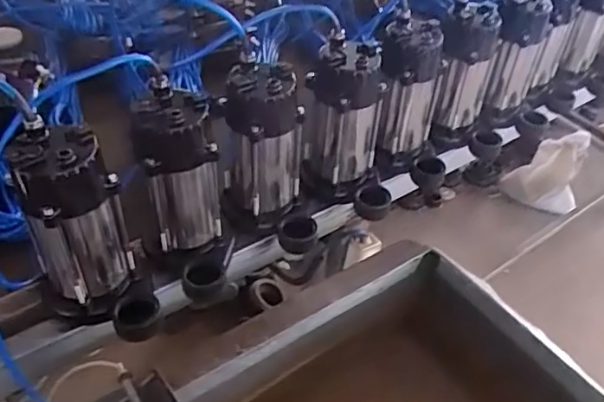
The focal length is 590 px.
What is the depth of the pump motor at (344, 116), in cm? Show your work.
Endpoints: (342, 30), (337, 201)
True size ≈ 25.1 cm
Apparent size = √((342 - 337)² + (201 - 30)²) = 171 px
Depth = focal length · true size / apparent size = 590 · 25.1 / 171 = 86.6 cm
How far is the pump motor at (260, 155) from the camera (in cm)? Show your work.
Endpoints: (250, 53), (264, 236)
True size ≈ 25.2 cm
Apparent size = √((264 - 250)² + (236 - 53)²) = 184 px
Depth = focal length · true size / apparent size = 590 · 25.2 / 184 = 80.8 cm
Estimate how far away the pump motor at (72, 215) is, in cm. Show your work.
Endpoints: (64, 124), (120, 336)
True size ≈ 24.9 cm
Apparent size = √((120 - 64)² + (336 - 124)²) = 219 px
Depth = focal length · true size / apparent size = 590 · 24.9 / 219 = 67.1 cm
